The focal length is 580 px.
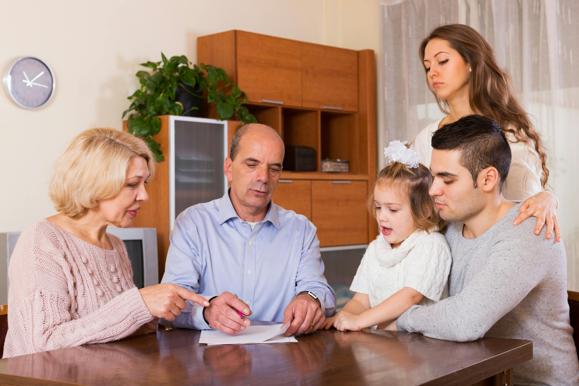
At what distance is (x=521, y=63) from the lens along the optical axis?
13.0 ft

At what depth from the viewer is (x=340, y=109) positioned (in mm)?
4578

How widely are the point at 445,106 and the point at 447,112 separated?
0.14 meters

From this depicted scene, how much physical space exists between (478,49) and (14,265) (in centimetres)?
182

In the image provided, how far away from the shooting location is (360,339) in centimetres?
154

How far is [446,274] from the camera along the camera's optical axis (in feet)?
5.79

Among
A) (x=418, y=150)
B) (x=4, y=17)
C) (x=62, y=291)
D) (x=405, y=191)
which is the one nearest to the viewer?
(x=62, y=291)

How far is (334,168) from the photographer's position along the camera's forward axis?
4516mm

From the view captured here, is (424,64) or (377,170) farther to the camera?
(377,170)

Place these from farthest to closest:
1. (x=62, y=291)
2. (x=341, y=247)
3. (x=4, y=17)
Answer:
(x=341, y=247), (x=4, y=17), (x=62, y=291)

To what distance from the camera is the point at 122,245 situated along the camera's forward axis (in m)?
1.94

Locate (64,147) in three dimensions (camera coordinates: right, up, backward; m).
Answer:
(-1.38, 0.28, -3.53)

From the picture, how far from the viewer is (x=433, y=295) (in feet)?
5.65

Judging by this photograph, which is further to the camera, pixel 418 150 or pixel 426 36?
pixel 426 36

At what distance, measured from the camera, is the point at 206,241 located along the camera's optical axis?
2.11 metres

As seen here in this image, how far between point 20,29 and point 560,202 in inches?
136

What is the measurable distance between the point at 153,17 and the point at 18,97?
3.70ft

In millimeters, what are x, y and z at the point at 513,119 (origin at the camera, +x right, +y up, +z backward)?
(846, 276, -2176)

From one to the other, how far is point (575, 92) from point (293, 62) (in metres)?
1.92

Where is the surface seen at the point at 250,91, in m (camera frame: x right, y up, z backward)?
(-0.27, 0.71, -4.03)

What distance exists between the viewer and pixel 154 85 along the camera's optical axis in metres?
3.66

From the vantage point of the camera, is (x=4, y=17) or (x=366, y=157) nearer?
(x=4, y=17)

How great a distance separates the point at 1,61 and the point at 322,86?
7.35 feet
